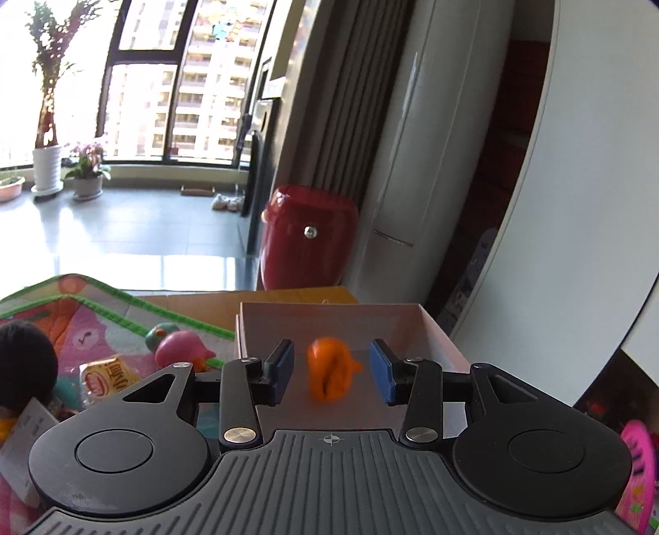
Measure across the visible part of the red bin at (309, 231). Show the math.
Real size ≈ 25.1 cm
Opposite edges: (263, 236), (353, 240)
Size in the image = √((353 - 263)² + (240 - 236)²) = 90 px
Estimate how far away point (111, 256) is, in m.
1.329
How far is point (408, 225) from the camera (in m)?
0.944
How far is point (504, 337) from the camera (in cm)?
73.4
